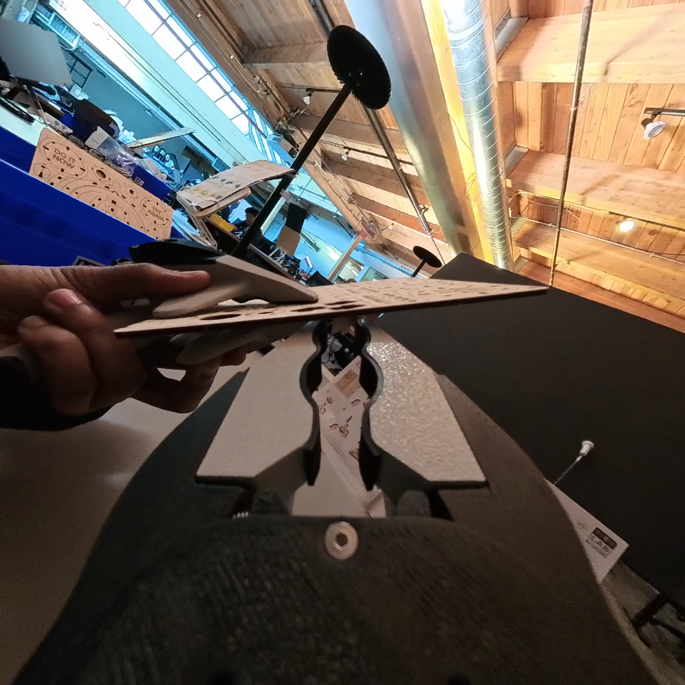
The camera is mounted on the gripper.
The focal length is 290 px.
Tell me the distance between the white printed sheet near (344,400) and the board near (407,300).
32 cm
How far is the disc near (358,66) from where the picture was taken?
144 cm
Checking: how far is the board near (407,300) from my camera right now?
13 cm
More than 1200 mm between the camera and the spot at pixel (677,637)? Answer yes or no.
yes
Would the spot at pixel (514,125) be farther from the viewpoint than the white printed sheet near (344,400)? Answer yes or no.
yes
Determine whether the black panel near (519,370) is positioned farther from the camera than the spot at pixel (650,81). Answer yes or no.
no
